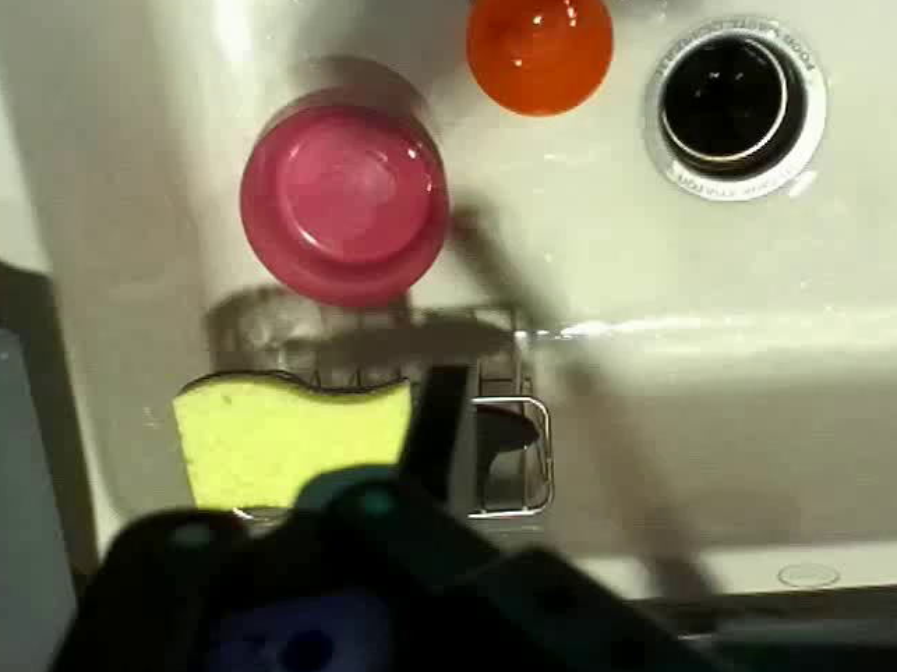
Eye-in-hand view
**Question:** If pixel rows were numbered from the bottom of the photo upward, which of the yellow sponge or the pinkish-red round cup would sit on a higher-numbered row?
A: the pinkish-red round cup
B: the yellow sponge
**Answer:** A

**Question:** As a diptych made by cutting this image in two, which panel shows the yellow sponge, left or right?
A: left
B: right
**Answer:** A

